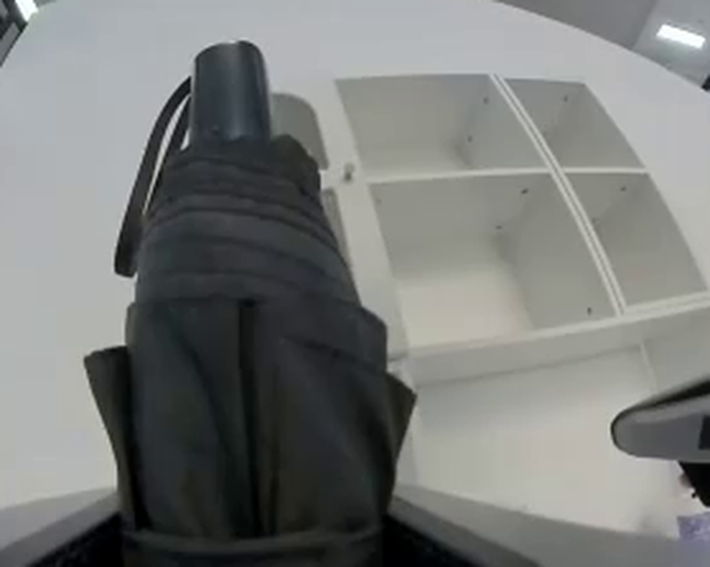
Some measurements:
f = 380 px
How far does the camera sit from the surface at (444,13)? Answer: Around 152.3 centimetres
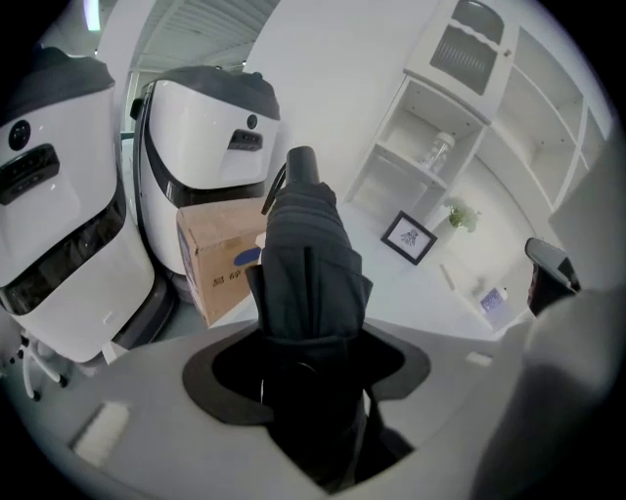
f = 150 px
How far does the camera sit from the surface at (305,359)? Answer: Around 7.3 centimetres
